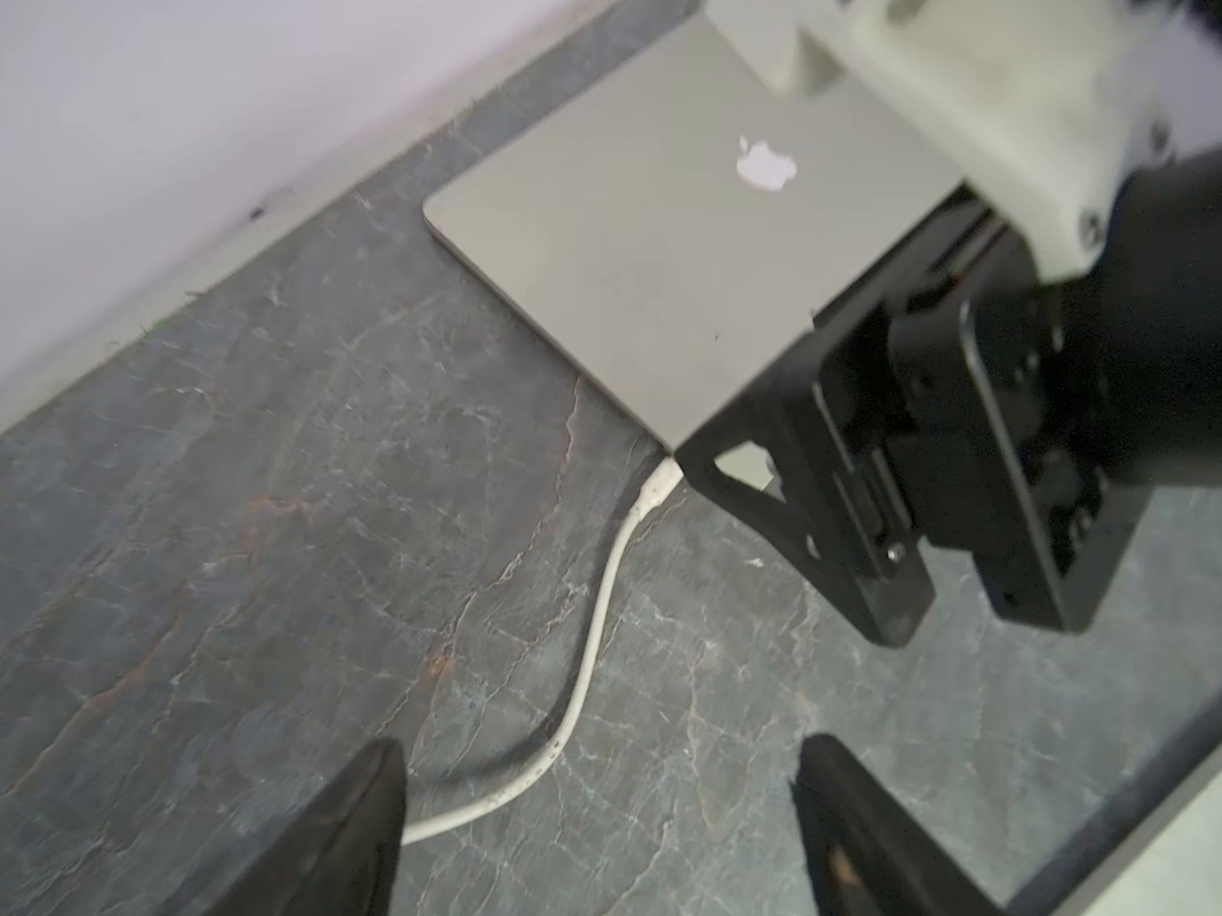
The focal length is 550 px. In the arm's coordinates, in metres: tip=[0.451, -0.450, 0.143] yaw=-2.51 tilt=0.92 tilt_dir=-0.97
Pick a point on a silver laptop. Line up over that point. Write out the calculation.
Silver laptop: at (674, 220)
Going straight down, the gripper lands at: (577, 752)
Error right in the image ≈ 0.048 m
Error up in the image ≈ 0.229 m
Image right, in the arm's axes = (cos(yaw), sin(yaw)) = (cos(-2.51), sin(-2.51)) = (-0.807, -0.590)
Image up, in the arm's axes = (-sin(yaw), cos(yaw)) = (0.590, -0.807)
Move = error right * image right + error up * image up = 0.048 * (-0.807, -0.590) + 0.229 * (0.590, -0.807) = (0.096, -0.213) m
Target = tip + move = (0.451, -0.450) + (0.096, -0.213) = (0.547, -0.663) m
Length of the move = sqrt(0.096^2 + (-0.213)^2) = 0.234 m
Lined up to begin with (within 0.02 m)? 0.234 >= 0.02, so no
